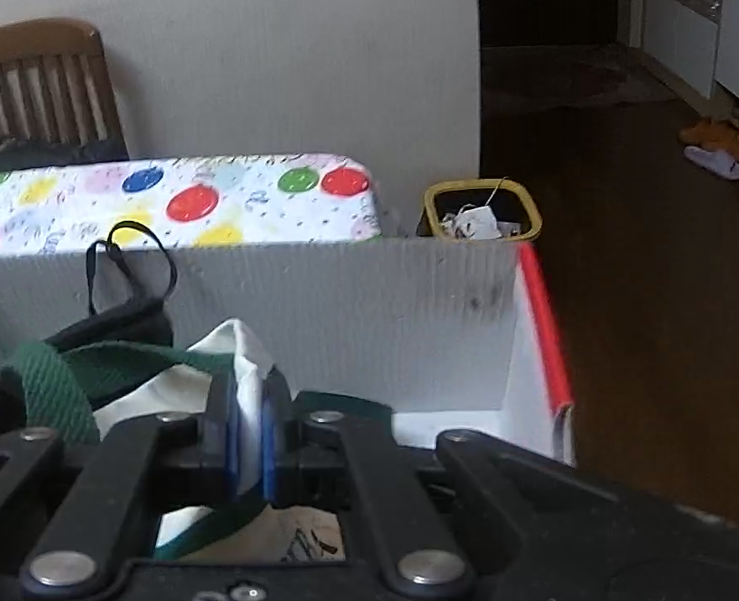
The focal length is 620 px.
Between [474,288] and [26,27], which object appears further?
[26,27]

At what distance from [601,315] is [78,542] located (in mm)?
1495

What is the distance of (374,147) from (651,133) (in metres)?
1.36

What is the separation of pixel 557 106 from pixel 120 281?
7.618 ft

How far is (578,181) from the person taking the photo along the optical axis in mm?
1882

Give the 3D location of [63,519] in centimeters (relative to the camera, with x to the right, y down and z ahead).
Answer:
(-3.4, 2.6, 6.2)

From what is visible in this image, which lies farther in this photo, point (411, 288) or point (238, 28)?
point (238, 28)

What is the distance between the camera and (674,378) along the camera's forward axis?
1265 mm

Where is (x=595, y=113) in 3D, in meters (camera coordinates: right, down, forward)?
(0.904, -0.692, 2.247)

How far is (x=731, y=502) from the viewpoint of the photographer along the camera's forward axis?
101.9 cm

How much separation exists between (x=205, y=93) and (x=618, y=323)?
1069mm

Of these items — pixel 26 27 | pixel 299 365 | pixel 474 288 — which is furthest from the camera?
pixel 26 27

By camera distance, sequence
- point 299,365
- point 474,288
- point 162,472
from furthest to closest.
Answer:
point 299,365 → point 474,288 → point 162,472

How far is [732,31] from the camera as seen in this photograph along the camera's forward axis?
187.0 cm

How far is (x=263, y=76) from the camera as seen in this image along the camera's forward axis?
3.932ft

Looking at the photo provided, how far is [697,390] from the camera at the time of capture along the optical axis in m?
1.24

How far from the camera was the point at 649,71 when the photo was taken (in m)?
2.53

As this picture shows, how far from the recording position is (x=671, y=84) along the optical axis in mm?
2418

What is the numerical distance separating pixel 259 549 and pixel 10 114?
137.0cm

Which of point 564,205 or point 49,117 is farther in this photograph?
point 564,205

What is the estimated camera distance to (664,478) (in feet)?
3.56

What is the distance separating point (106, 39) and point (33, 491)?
4.142 ft

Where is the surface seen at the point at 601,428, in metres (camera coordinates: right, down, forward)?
(0.472, 0.260, 1.184)
